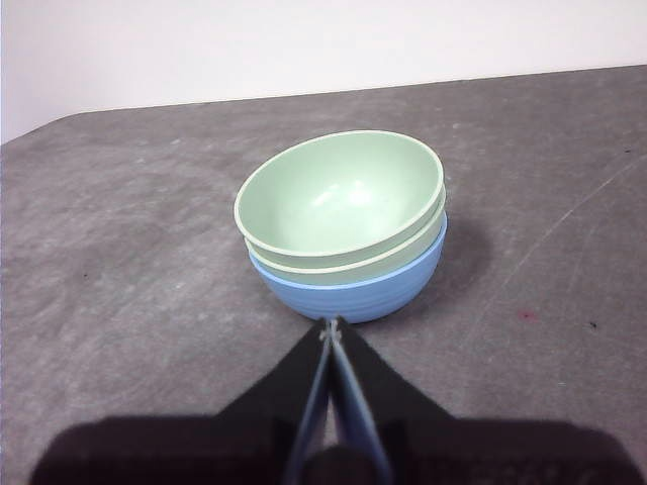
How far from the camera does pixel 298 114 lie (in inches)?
28.11

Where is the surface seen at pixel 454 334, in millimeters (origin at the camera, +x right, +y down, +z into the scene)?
(77, 59, 286)

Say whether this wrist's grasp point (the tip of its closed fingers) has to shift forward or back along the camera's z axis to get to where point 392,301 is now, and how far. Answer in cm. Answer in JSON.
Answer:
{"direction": "forward", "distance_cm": 14.1}

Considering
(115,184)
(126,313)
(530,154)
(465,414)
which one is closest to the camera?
(465,414)

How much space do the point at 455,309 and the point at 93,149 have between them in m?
0.678

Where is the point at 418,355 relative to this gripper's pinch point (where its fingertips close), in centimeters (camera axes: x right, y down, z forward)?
(5.3, 4.4, 14.4)

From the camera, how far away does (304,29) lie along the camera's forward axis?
72.8 cm

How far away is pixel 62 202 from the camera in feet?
1.901

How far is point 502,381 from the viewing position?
25.2 centimetres

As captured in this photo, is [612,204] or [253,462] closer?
[253,462]

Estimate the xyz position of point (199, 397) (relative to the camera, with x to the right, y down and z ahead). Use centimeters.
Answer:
(-8.0, 9.6, 27.9)

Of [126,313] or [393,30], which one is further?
[393,30]

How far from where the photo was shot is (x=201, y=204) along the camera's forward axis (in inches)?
19.87

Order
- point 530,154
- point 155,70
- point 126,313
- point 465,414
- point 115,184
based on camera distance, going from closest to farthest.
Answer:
point 465,414, point 126,313, point 530,154, point 115,184, point 155,70

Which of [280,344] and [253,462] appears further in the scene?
[280,344]

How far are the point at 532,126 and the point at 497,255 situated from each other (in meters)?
0.246

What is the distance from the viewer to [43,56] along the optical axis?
2.949ft

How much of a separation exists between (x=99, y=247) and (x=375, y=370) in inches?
17.24

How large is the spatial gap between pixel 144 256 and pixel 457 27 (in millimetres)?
533

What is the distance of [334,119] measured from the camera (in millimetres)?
665

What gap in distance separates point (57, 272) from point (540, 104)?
571mm

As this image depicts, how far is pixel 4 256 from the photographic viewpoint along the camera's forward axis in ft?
1.579

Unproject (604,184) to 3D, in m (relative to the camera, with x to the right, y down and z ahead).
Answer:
(0.235, -0.049, 0.395)

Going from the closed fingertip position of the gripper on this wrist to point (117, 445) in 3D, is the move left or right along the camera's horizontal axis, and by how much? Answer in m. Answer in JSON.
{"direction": "left", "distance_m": 0.025}

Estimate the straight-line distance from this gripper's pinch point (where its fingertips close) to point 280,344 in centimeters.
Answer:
18.1

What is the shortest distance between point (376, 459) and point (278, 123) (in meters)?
0.661

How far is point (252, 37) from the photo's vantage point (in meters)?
0.762
